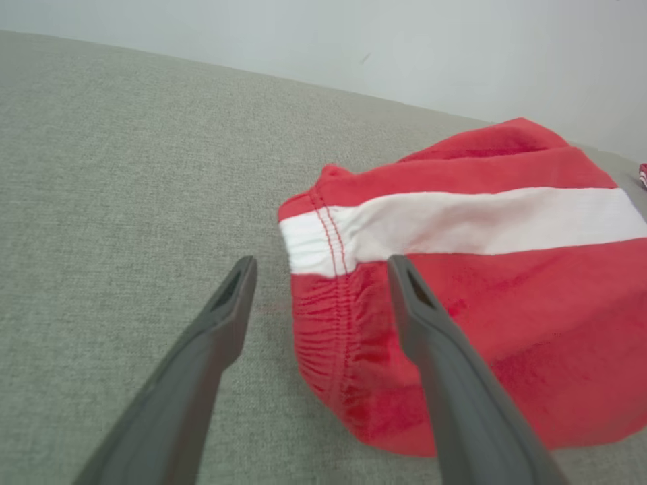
Comparing the spot at (159, 223) and the spot at (609, 186), the smaller distance from the camera belongs to the spot at (159, 223).
Depth-wise, the spot at (642, 18) exceeds the spot at (534, 260) by 33.0 cm.
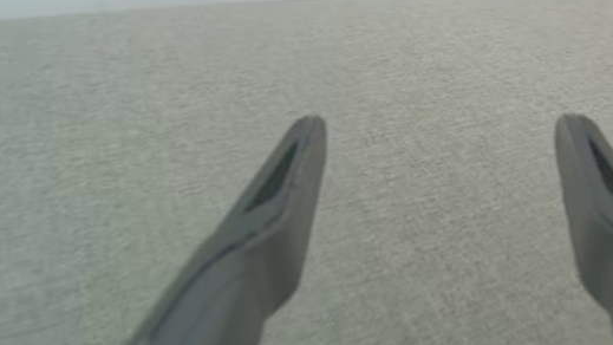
Comparing the spot at (465, 150) and the spot at (526, 330), the smaller distance from the camera belongs to the spot at (526, 330).
